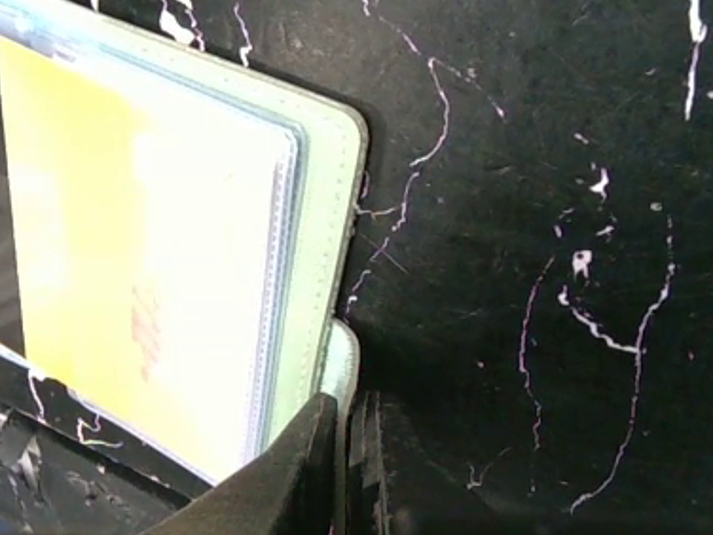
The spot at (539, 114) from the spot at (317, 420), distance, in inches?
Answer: 2.4
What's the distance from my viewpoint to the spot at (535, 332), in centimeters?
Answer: 12.8
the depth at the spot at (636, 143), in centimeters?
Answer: 10.7
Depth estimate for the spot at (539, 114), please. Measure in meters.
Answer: 0.113
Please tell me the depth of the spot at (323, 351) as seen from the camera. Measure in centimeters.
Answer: 15.3
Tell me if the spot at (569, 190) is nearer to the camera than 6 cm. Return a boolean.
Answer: False
